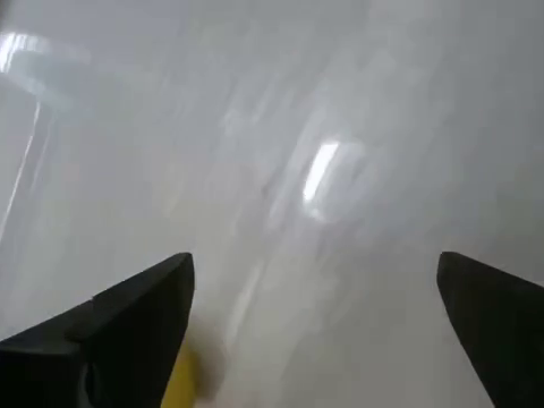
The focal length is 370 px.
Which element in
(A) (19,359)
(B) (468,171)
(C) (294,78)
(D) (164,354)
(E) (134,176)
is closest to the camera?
(A) (19,359)

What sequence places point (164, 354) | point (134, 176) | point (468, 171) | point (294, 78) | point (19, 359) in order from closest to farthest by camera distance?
point (19, 359) → point (164, 354) → point (468, 171) → point (294, 78) → point (134, 176)

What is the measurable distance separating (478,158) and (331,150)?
0.279 ft

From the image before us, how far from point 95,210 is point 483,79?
28.0 centimetres

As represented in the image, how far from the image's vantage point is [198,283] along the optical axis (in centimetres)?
25.9

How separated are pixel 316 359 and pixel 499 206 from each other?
5.64 inches

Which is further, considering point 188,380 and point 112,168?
point 112,168

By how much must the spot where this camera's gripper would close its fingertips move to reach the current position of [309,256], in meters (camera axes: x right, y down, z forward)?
(0.011, 0.014, 0.126)

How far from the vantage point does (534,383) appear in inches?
2.75

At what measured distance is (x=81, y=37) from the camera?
0.292 m

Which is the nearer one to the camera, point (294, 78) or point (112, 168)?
point (294, 78)

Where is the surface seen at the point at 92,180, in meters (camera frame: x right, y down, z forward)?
(-0.139, -0.018, 0.287)

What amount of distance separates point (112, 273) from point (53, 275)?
5.8 centimetres

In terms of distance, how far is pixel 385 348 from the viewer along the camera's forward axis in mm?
220

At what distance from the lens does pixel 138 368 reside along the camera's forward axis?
0.076 m

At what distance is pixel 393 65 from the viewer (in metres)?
0.220

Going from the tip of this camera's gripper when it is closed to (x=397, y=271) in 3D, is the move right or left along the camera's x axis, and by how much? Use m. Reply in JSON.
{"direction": "right", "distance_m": 0.062}

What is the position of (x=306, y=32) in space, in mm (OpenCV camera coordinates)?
(22, -111, 237)

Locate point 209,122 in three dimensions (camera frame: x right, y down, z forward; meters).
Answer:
(-0.044, -0.056, 0.258)

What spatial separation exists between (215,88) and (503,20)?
0.180m

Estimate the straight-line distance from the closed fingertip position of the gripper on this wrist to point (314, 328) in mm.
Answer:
139

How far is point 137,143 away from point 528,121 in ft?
0.833

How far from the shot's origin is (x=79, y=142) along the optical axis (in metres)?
0.291

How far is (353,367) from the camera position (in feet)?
0.741

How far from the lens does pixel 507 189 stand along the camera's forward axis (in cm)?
20.1

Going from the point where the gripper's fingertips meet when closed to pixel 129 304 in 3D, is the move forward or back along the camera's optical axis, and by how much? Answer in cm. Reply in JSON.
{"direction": "back", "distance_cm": 3.6}

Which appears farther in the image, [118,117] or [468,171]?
[118,117]
